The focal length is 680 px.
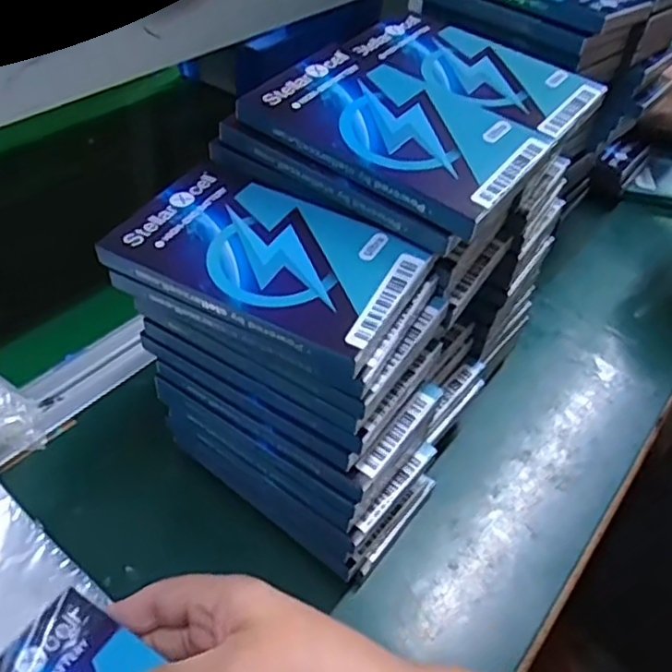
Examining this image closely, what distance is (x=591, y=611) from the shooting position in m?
0.640

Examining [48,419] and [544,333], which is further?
[544,333]

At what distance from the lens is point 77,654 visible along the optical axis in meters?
0.279

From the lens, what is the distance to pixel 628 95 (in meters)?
0.529

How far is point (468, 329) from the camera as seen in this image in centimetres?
41.8

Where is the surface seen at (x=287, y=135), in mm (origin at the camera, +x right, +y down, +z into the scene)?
(-23, -95, 319)

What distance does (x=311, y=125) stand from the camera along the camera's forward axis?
12.45 inches

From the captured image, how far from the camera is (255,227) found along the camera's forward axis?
31.2cm

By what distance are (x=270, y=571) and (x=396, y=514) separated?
7.7cm

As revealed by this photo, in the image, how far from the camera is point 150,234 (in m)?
0.306

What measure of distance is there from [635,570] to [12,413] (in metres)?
0.534

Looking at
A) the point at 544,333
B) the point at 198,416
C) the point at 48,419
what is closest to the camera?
the point at 198,416

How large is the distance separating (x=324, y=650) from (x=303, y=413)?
102 millimetres

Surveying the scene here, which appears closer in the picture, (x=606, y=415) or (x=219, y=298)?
(x=219, y=298)

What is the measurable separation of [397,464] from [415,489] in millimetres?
35

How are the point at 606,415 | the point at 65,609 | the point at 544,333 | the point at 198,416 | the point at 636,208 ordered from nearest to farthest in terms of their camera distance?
the point at 65,609
the point at 198,416
the point at 606,415
the point at 544,333
the point at 636,208

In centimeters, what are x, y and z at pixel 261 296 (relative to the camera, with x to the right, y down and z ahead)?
(-3.1, -1.6, 28.4)

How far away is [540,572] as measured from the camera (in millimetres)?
391

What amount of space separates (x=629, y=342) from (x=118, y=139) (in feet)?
2.127

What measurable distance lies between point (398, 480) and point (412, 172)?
16.5 cm

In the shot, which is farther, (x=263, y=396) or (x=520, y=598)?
(x=520, y=598)

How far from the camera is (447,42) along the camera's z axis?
0.388 meters

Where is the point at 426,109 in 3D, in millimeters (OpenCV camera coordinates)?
(44, -110, 328)
